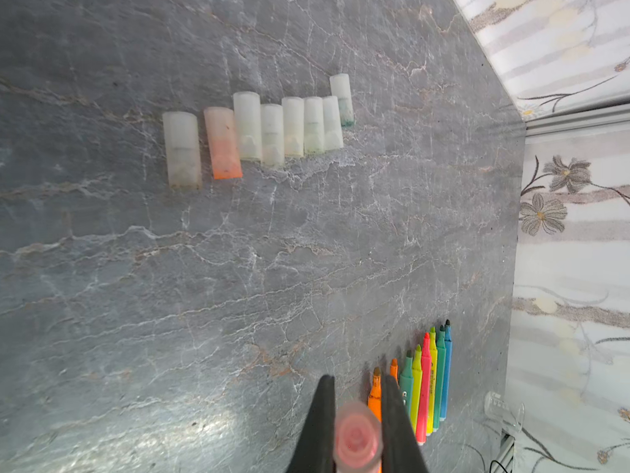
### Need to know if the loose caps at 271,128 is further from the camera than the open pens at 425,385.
No.

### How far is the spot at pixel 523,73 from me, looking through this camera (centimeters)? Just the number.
49.6

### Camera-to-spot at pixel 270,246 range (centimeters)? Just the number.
20.2

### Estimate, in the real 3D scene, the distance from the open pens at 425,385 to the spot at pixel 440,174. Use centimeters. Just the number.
24.3

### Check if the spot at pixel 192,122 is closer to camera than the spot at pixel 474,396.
Yes.

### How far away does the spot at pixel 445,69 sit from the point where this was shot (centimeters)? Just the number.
33.8

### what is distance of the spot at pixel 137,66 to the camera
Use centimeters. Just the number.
15.1

